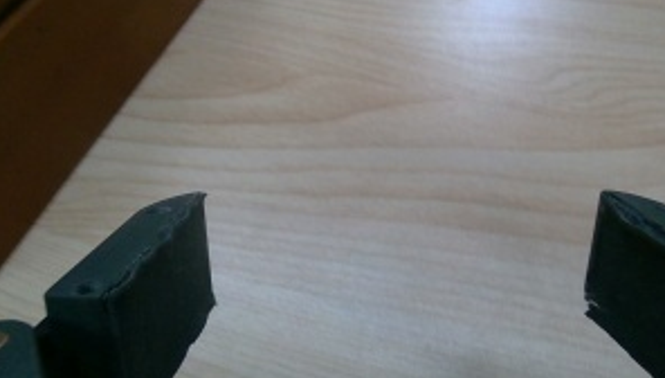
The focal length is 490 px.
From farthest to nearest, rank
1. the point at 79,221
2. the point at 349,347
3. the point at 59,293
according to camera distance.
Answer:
1. the point at 79,221
2. the point at 349,347
3. the point at 59,293

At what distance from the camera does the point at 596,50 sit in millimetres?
192

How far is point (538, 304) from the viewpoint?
139mm

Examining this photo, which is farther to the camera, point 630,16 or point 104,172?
point 630,16

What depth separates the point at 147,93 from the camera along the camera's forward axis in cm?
18.8

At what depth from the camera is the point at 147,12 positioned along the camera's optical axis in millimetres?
183

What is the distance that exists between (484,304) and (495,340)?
0.011 metres

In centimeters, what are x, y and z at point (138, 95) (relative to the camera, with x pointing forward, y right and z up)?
(18.8, -7.3, 3.5)

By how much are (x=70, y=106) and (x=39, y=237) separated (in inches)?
1.67

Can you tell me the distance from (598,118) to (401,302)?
0.339 feet

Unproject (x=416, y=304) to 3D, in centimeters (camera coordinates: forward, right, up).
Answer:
(14.1, 2.5, -3.4)

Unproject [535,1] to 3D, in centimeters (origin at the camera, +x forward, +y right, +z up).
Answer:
(20.9, 9.0, 8.3)

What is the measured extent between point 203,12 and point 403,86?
9.4 centimetres

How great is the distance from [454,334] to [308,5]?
149 mm

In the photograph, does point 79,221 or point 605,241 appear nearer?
point 605,241

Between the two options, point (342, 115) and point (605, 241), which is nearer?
point (605, 241)

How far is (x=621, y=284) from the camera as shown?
8.1 centimetres

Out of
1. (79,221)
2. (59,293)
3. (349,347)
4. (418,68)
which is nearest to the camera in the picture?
(59,293)

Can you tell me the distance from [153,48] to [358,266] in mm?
119

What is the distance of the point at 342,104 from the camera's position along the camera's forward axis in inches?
7.16

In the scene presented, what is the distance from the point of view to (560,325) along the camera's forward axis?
0.446 feet

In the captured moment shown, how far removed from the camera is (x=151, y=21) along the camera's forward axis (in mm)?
187

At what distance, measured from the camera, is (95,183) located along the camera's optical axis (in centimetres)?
16.7
